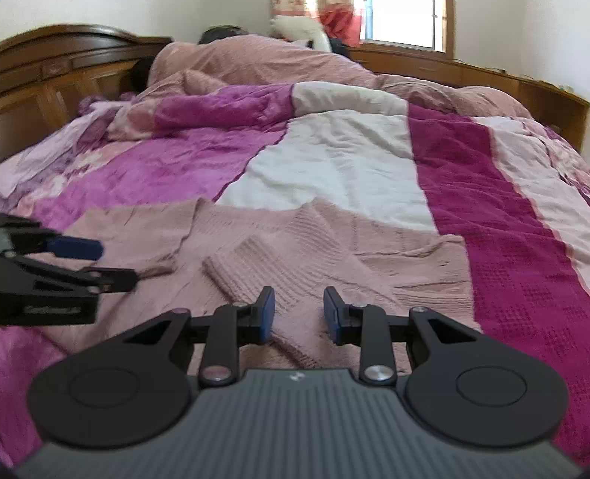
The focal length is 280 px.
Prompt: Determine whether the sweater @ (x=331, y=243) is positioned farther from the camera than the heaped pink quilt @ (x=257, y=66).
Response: No.

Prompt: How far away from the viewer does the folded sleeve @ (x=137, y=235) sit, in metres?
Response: 0.28 metres.

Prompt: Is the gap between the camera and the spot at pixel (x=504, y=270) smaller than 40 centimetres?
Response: Yes.

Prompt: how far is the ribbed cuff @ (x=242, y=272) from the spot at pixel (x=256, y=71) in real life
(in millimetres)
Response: 1005 millimetres.

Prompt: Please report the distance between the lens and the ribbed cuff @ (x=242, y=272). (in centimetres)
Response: 18 centimetres.

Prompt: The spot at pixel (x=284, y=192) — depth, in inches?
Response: 14 inches.

